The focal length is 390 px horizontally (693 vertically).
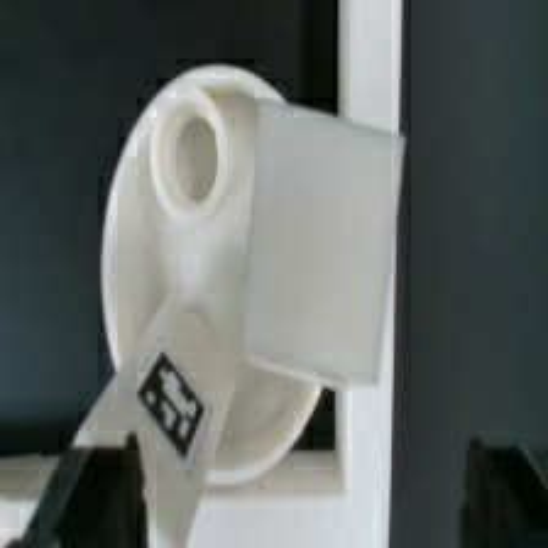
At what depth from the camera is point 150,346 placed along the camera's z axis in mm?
141

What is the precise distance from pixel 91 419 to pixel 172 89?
0.081m

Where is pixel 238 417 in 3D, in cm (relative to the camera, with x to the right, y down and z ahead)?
(-1.9, 4.0, 18.6)

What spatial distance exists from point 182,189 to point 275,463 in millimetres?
83

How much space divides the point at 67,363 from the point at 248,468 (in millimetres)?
96

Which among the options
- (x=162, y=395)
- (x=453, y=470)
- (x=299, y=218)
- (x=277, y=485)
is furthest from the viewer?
(x=453, y=470)

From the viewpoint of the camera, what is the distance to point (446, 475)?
8.01 inches

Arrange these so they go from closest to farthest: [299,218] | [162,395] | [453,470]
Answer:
[299,218] < [162,395] < [453,470]

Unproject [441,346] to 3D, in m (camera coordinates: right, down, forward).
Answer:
(0.084, 0.022, 0.198)

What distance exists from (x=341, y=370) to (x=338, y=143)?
0.032 meters

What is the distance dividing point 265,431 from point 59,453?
0.343ft

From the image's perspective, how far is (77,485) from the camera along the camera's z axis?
0.238ft

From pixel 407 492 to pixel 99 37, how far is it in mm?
199

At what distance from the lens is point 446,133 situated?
7.48 inches

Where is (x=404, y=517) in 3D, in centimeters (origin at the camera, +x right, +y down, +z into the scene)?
(6.7, 7.3, 20.4)

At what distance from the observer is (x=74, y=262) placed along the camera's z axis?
0.188 meters

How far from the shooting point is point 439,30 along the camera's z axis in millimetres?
186

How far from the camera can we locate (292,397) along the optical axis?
18.4 cm

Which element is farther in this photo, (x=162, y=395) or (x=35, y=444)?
(x=35, y=444)

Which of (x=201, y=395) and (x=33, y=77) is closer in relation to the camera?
(x=201, y=395)

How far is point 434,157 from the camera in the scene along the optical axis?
19.1 cm

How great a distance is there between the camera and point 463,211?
19.3cm

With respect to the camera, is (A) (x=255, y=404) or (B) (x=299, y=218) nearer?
(B) (x=299, y=218)
